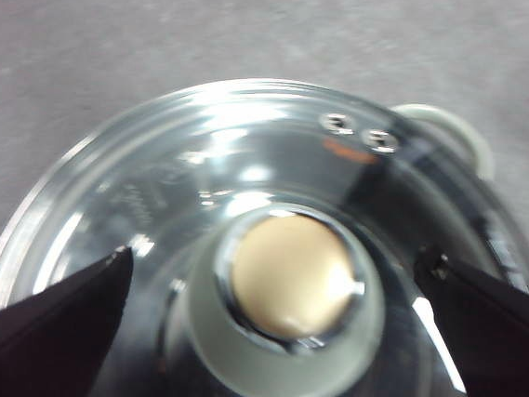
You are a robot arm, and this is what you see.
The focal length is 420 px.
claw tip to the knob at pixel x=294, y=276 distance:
0.008 m
